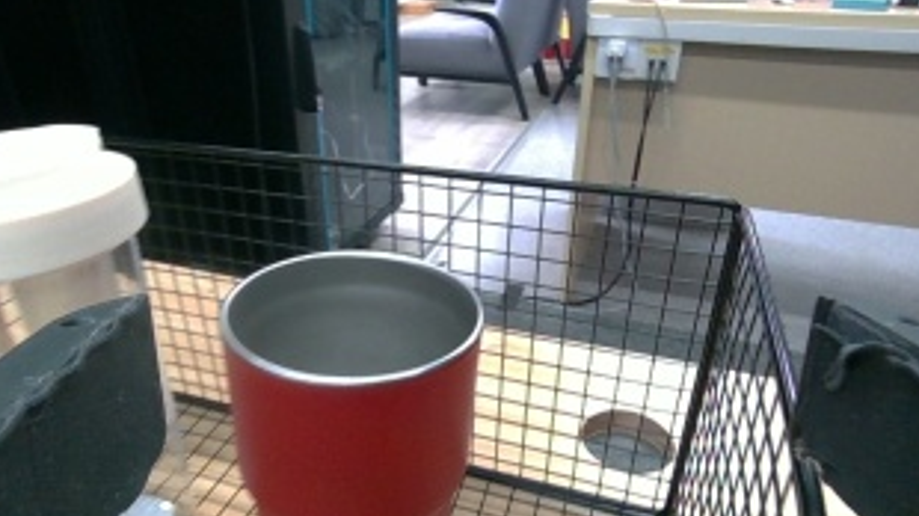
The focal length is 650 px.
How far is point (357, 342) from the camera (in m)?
0.259
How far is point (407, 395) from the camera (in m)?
0.182
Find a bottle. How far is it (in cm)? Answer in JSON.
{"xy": [4, 232], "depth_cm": 18.5}
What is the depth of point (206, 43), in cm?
127.7
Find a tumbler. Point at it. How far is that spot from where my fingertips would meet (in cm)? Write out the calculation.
Where the fingertips would meet: at (473, 312), depth ≈ 11.2 cm
Tumbler: at (351, 422), depth ≈ 18.1 cm
Ahead = object depth − fingertip depth = 18.1 − 11.2 = 6.9 cm
Right of the fingertips ≈ -2.9 cm
Down from the fingertips ≈ 3.5 cm
Straight-line distance = √(ahead² + right² + down²) = √(6.9² + (-2.9)² + 3.5²) = 8.3 cm
